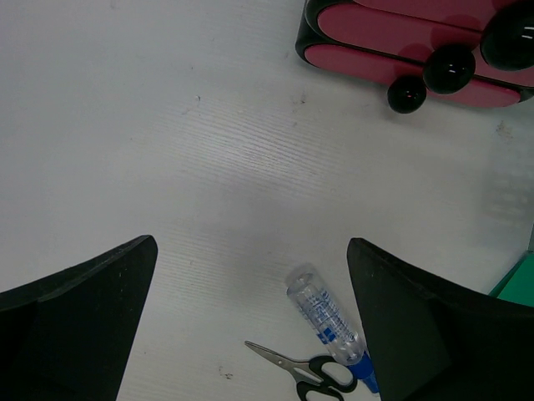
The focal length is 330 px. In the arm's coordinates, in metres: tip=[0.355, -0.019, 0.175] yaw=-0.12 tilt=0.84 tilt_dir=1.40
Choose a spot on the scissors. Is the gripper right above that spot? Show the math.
Scissors: at (319, 382)
Going straight down, the gripper lands at: (249, 216)
Error right in the image: about 0.070 m
Error up in the image: about -0.166 m
Image right, in the arm's axes = (cos(yaw), sin(yaw)) = (cos(-0.12), sin(-0.12)) = (0.993, -0.120)
Image up, in the arm's axes = (-sin(yaw), cos(yaw)) = (0.120, 0.993)
Move = error right * image right + error up * image up = 0.070 * (0.993, -0.120) + (-0.166) * (0.120, 0.993) = (0.050, -0.173) m
Target = tip + move = (0.355, -0.019) + (0.050, -0.173) = (0.405, -0.192) m
Length of the move = sqrt(0.050^2 + (-0.173)^2) = 0.180 m
Lined up (within 0.02 m)? 0.180 >= 0.02, so no
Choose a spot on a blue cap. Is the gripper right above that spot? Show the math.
Blue cap: at (362, 371)
Going straight down, the gripper lands at: (249, 216)
Error right in the image: about 0.105 m
Error up in the image: about -0.143 m
Image right, in the arm's axes = (cos(yaw), sin(yaw)) = (cos(-0.12), sin(-0.12)) = (0.993, -0.120)
Image up, in the arm's axes = (-sin(yaw), cos(yaw)) = (0.120, 0.993)
Move = error right * image right + error up * image up = 0.105 * (0.993, -0.120) + (-0.143) * (0.120, 0.993) = (0.087, -0.155) m
Target = tip + move = (0.355, -0.019) + (0.087, -0.155) = (0.442, -0.174) m
Length of the move = sqrt(0.087^2 + (-0.155)^2) = 0.178 m
Lined up (within 0.02 m)? 0.178 >= 0.02, so no
